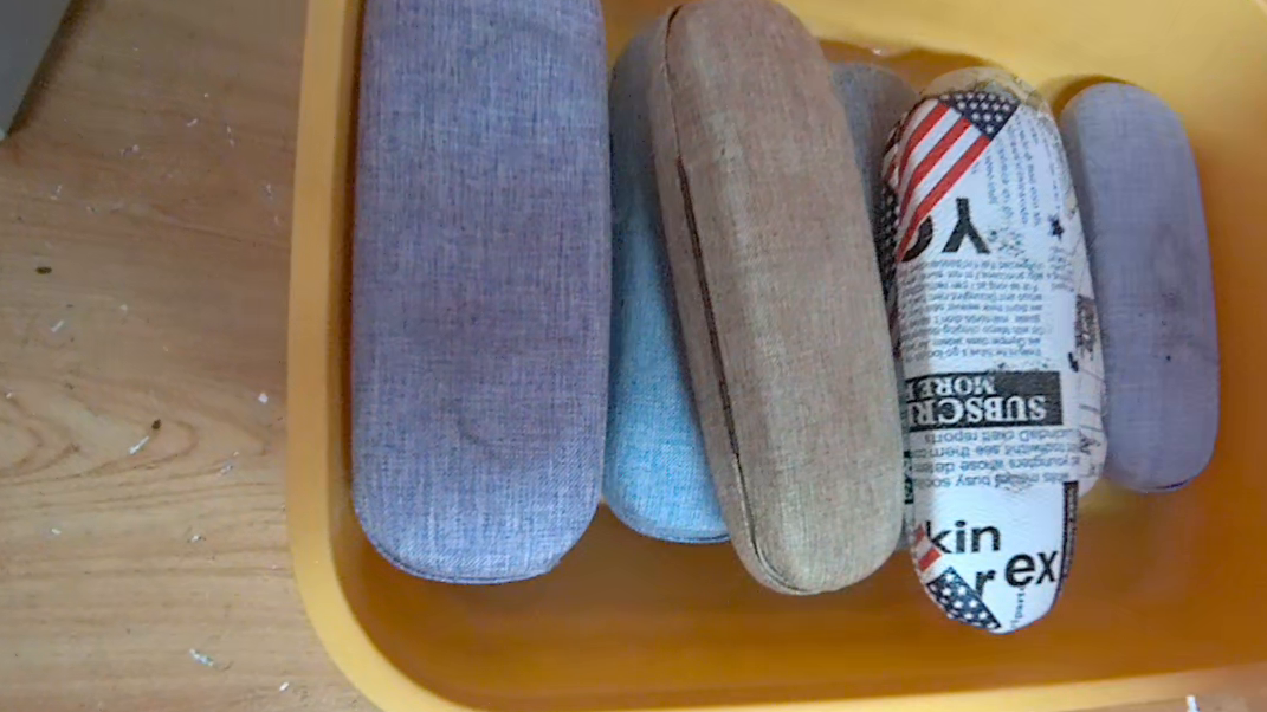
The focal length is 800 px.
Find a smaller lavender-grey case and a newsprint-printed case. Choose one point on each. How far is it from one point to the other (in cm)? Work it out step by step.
Smaller lavender-grey case: at (1144, 285), depth ~ 30.9 cm
Newsprint-printed case: at (990, 347), depth ~ 24.1 cm
Difference across the image ~ 9.0 cm
Depth difference = 30.9 - 24.1 = 6.8 cm
Distance = sqrt(difference across the image**2 + depth difference**2) = sqrt(9.0**2 + 6.8**2) = 11.3 cm
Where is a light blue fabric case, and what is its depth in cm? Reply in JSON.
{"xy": [647, 421], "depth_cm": 23.3}
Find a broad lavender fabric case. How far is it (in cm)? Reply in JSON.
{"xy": [478, 261], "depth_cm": 19.6}
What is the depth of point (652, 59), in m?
0.218
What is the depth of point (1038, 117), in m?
0.264
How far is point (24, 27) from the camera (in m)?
0.206
